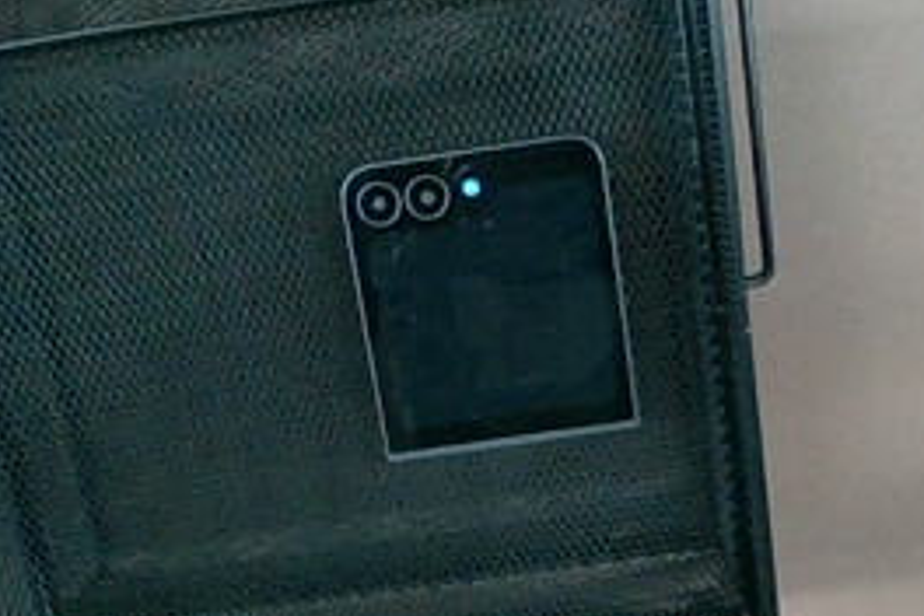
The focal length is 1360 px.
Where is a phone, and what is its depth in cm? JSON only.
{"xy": [484, 260], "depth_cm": 36.5}
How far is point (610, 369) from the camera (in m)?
0.373
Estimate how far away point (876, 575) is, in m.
0.546
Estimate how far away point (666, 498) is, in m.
0.499
